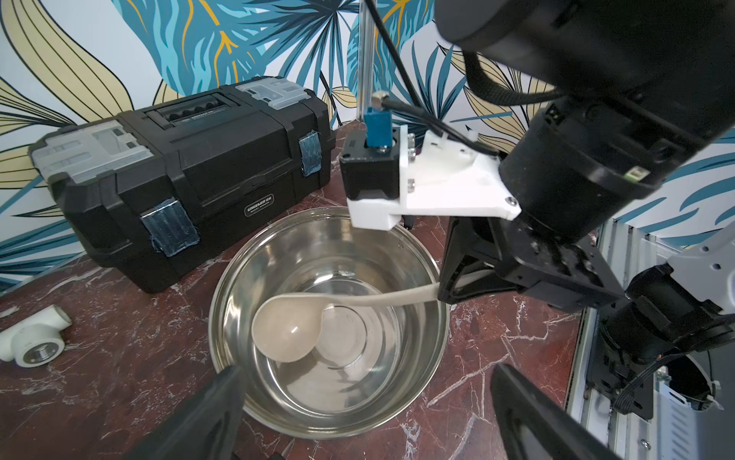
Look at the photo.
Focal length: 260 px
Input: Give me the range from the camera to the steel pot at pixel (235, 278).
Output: 302 mm.
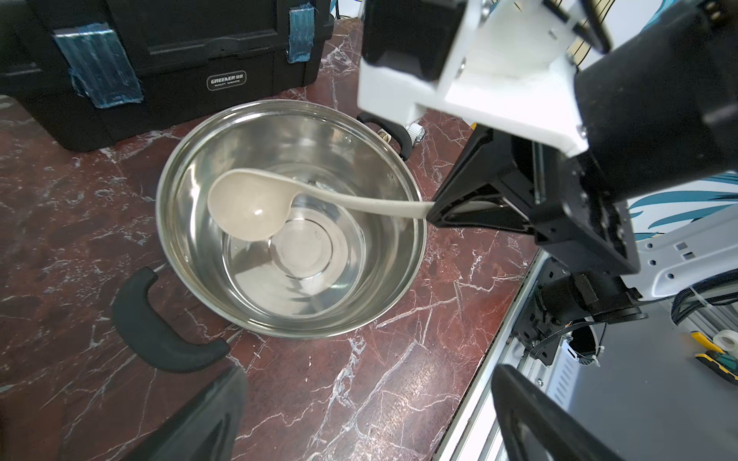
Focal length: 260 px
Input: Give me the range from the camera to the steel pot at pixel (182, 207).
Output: 239 mm.
